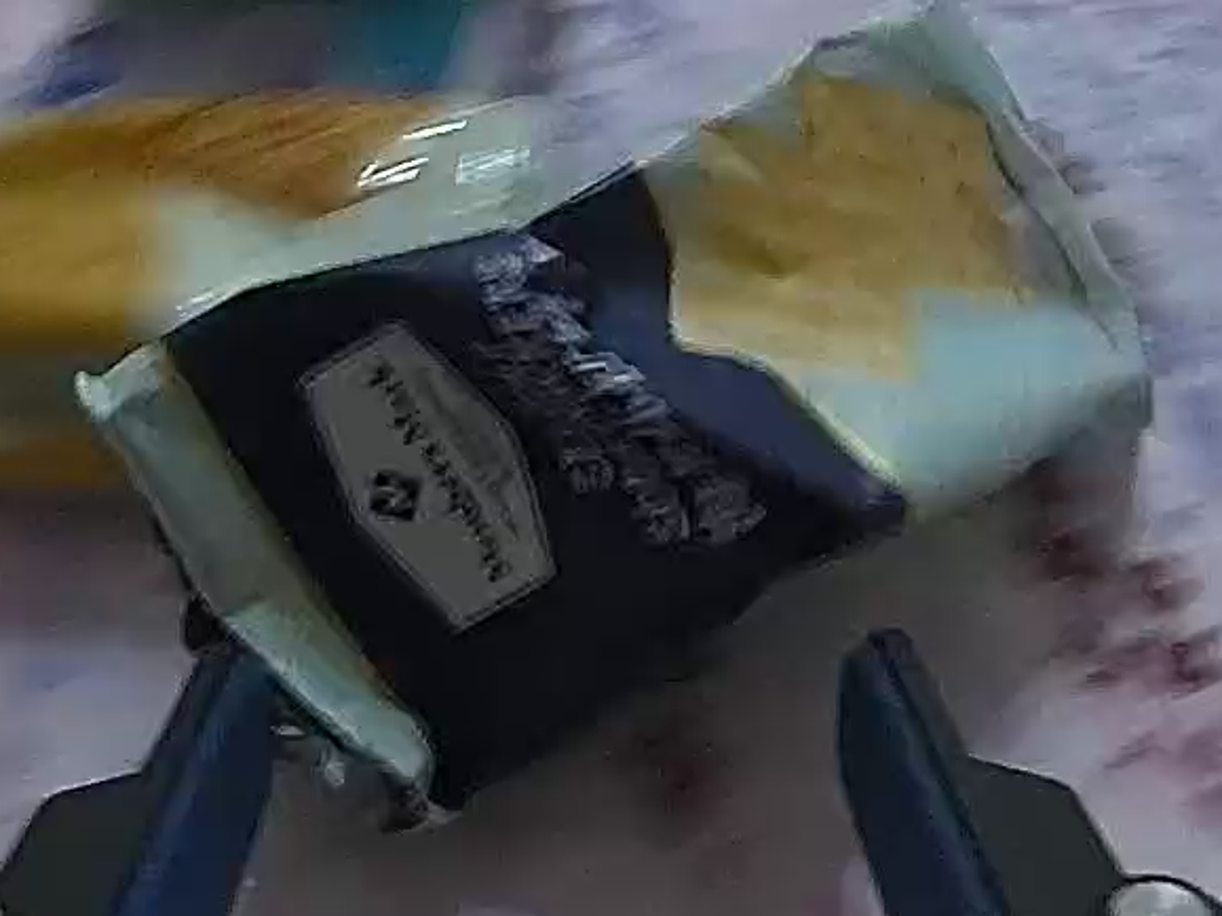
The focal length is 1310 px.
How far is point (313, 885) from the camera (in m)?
0.130
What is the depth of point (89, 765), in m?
0.140
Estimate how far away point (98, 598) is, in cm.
15.3
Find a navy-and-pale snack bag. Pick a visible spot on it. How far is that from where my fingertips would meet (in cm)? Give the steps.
Where the fingertips would meet: pixel (574, 703), depth ≈ 12.9 cm
Navy-and-pale snack bag: pixel (475, 480), depth ≈ 12.2 cm
Forward = object depth - fingertip depth = 12.2 - 12.9 = -0.7 cm
Right of the fingertips ≈ -0.9 cm
Down from the fingertips ≈ -2.4 cm
Straight-line distance = √(forward² + right² + down²) = √((-0.7)² + (-0.9)² + (-2.4)²) = 2.7 cm
